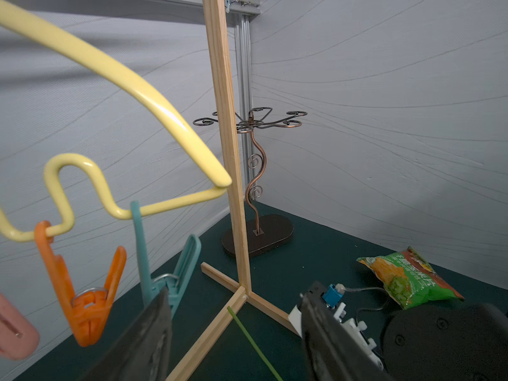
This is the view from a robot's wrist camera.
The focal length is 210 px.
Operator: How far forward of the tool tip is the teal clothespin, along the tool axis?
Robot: 3.4 centimeters
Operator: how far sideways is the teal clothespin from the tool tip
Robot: 4.0 centimeters left
